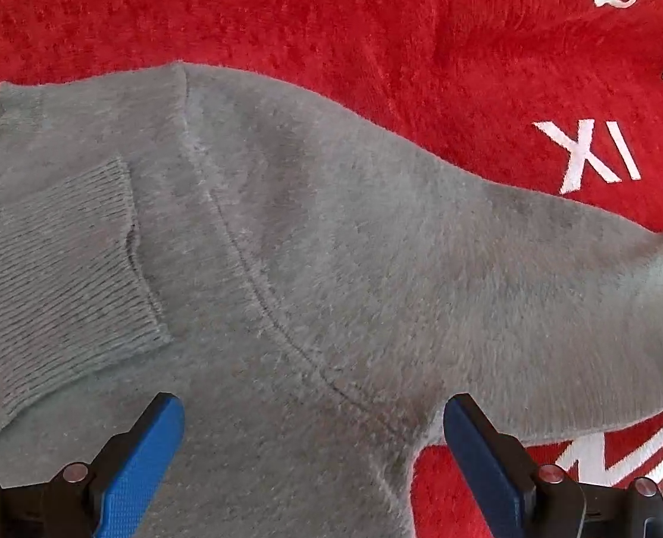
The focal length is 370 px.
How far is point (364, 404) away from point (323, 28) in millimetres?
189

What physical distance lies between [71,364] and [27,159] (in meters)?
0.11

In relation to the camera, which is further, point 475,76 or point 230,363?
point 475,76

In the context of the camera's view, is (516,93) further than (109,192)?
Yes

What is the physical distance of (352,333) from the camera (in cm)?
13.9

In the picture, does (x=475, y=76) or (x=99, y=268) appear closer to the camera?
(x=99, y=268)

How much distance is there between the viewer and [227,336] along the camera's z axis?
0.13m

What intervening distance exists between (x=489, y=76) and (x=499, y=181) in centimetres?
7.7

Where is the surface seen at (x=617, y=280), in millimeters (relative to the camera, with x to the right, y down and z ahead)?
(169, 3, 167)

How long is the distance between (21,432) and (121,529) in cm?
8.9

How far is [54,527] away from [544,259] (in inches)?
8.63

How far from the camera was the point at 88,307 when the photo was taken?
11.8 centimetres

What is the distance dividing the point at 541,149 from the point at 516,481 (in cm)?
19.9

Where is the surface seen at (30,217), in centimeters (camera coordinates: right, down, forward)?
(-13.6, -2.7, 12.4)

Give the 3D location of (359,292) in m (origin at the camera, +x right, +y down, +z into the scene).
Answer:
(0.011, 0.009, 0.145)

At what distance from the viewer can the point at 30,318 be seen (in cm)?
11.1

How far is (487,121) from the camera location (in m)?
0.19

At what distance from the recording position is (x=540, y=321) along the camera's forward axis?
0.16 meters

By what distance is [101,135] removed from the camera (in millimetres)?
139

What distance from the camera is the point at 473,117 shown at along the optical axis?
194mm

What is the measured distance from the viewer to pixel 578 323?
6.32 inches
